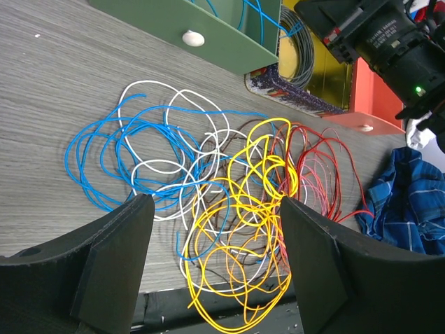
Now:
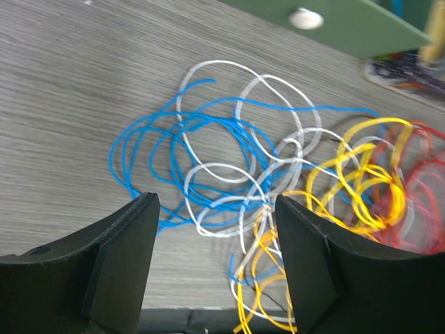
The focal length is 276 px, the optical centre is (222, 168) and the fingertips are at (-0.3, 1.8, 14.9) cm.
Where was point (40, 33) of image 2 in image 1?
out of view
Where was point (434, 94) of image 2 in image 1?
[297, 99]
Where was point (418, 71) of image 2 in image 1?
[280, 81]
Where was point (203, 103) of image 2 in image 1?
[138, 112]
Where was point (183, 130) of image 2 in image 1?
[124, 135]
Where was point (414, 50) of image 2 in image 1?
[274, 67]
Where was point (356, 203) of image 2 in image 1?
[266, 184]
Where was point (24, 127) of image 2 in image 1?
out of view
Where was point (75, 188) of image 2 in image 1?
[32, 189]
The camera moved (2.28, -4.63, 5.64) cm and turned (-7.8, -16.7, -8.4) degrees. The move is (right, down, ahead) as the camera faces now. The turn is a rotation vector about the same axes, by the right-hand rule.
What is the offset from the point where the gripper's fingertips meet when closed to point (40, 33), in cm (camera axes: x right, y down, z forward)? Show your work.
Same point in image 1: out of view, so can't triangulate
Depth by eye ≈ 16.9 cm
Right of the camera ≈ -11.3 cm
Down from the camera ≈ -8.4 cm
From the fingertips = (right, down, depth) − fingertips = (-11.3, -8.4, 16.9) − (-0.3, 1.8, 14.9) = (-11.0, -10.2, 2.0) cm
Would closing now pinch that exact spot? no
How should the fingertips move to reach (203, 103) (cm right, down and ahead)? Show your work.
Same point in image 1: (138, 112)
Lens distortion: small
Corrected for the turn = (138, 112) rotated by (7.8, 16.7, 8.4) degrees = (231, 69)
Disparity in y = 69 − 103 = -34 px
Pixels from centre = 69 − 168 = -99 px
Depth = (focal length × move down − pixels from centre × move ahead) / disparity = (276 × (-4.63) − (-99) × 5.64) / (-34) = (-1277.88 − (-558.36)) / (-34) = -719.52 / (-34) = 21.2 cm
Right of the camera = (x − centre x) × depth / focal length = (203 − 222) × 21.2 / 276 = -1.5 cm
Down from the camera = (y − centre y) × depth / focal length = (103 − 168) × 21.2 / 276 = -5.0 cm
From the fingertips = (right, down, depth) − fingertips = (-1.5, -5.0, 21.2) − (-0.3, 1.8, 14.9) = (-1.2, -6.8, 6.3) cm
Would closing now pinch that exact spot? no
